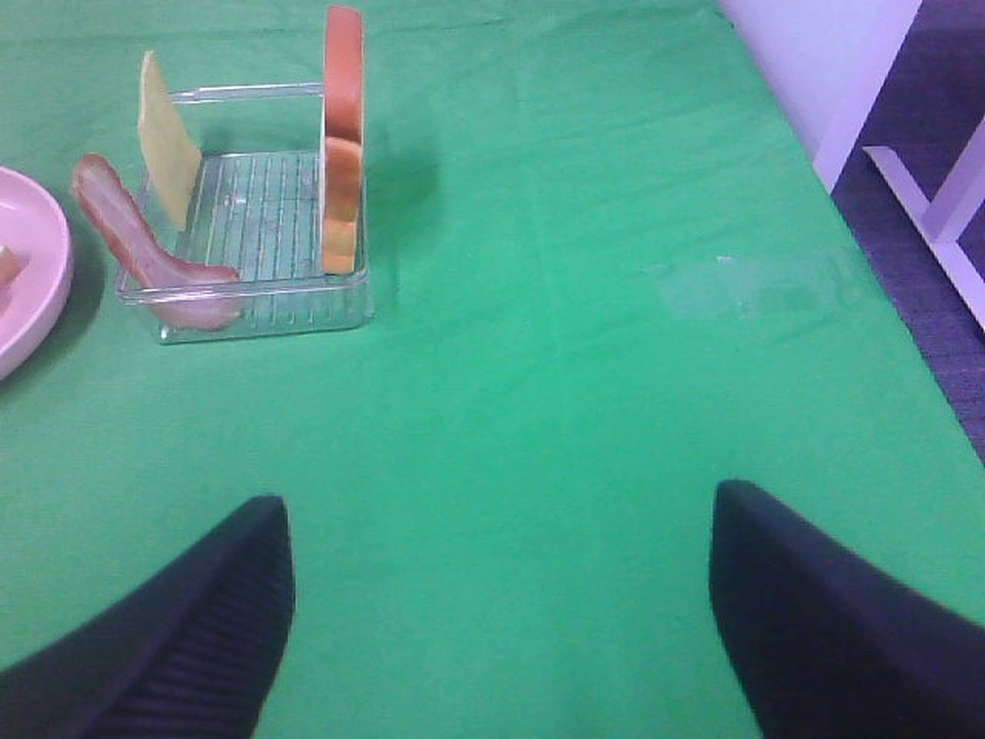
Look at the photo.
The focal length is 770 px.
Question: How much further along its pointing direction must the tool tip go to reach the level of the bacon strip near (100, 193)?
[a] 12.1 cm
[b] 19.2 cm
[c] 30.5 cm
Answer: c

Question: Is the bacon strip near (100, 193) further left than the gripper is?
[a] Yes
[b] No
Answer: a

